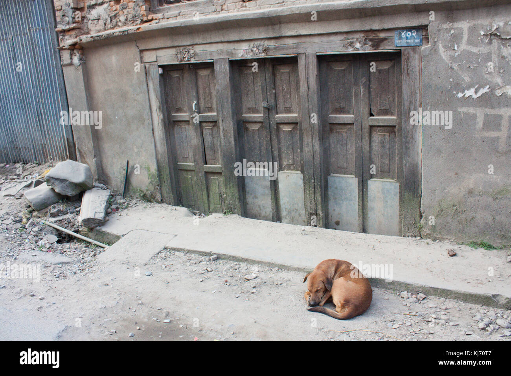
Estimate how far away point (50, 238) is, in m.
6.65
